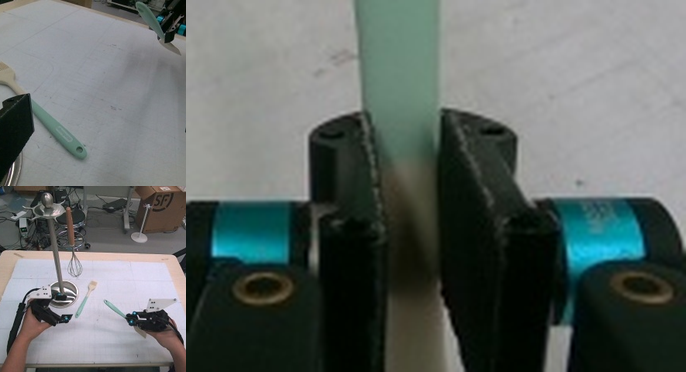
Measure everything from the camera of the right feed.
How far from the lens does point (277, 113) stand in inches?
8.58

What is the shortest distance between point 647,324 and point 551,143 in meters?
0.151

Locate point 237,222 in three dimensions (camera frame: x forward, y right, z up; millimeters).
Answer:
(78, -22, -4)

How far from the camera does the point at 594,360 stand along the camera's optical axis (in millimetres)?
70

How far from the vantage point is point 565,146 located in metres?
0.214

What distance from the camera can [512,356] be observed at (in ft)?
0.265

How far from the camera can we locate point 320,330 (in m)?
0.064

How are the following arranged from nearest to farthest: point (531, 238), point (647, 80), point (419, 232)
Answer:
point (531, 238) → point (419, 232) → point (647, 80)

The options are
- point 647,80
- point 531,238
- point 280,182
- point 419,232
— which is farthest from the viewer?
point 647,80

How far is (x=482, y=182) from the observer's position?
84 mm

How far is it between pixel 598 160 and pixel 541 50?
0.044m

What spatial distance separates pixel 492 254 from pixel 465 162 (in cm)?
1.4

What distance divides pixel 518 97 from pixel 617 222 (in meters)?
0.146

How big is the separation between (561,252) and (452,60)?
0.160 metres

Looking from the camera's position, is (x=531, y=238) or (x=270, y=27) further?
(x=270, y=27)

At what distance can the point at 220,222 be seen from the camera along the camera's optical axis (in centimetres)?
7.7

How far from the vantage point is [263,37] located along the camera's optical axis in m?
0.236

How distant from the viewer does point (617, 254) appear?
0.080 meters

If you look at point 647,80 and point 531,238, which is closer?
point 531,238

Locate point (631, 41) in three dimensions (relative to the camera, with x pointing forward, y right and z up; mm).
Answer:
(239, 61, 47)

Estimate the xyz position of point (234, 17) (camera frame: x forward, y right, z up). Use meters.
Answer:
(0.241, -0.070, 0.059)
